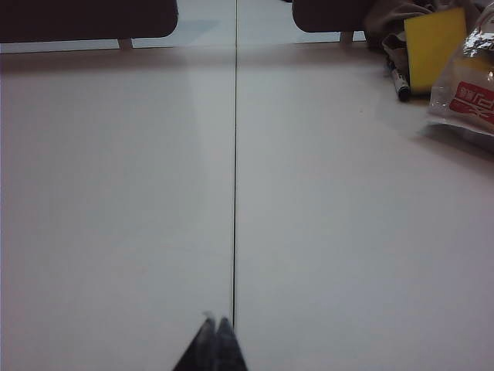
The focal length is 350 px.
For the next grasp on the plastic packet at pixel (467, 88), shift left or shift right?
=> right
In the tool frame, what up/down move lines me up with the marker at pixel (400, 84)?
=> down 0.047 m
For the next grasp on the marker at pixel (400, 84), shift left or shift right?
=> right
